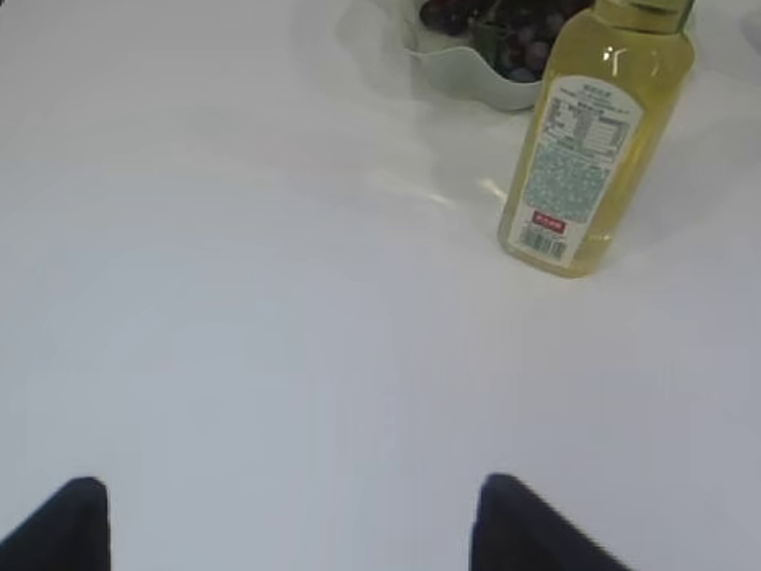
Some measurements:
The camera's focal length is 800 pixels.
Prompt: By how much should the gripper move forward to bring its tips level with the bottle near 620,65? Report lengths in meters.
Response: 0.262 meters.

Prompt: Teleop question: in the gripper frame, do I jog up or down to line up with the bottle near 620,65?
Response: Up.

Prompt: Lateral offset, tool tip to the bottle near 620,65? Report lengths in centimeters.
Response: Right: 14.4 centimeters.

